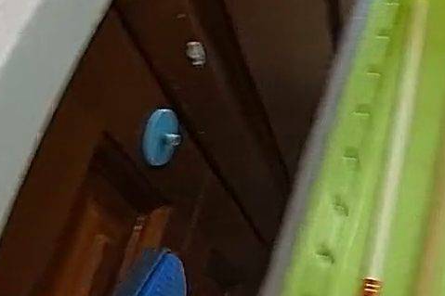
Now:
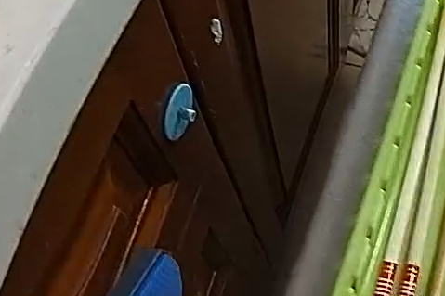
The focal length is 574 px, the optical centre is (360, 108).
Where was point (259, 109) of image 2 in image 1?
[259, 126]
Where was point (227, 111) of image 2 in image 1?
[219, 132]
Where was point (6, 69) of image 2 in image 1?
out of view
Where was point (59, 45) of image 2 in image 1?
[5, 85]
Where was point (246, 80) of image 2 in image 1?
[239, 99]
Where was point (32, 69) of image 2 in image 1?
out of view
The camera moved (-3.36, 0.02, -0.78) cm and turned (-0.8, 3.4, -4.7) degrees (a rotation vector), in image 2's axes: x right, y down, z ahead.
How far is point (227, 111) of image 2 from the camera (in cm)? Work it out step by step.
In image 1: (219, 132)
Lens distortion: small
Corrected for the turn = (219, 132) rotated by (0.8, -3.4, 4.7) degrees = (181, 111)
Disparity in x = 181 - 227 = -46 px
Pixels from centre = 181 - 360 = -179 px
Depth = (focal length * move right - pixels from centre * move ahead) / disparity = (574 * (-3.36) - (-179) * (-0.78)) / (-46) = (-1928.64 - 139.62) / (-46) = -2068.26 / (-46) = 45.0 cm
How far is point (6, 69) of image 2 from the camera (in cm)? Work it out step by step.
In image 1: out of view, so can't triangulate
Estimated depth ≈ 16.5 cm
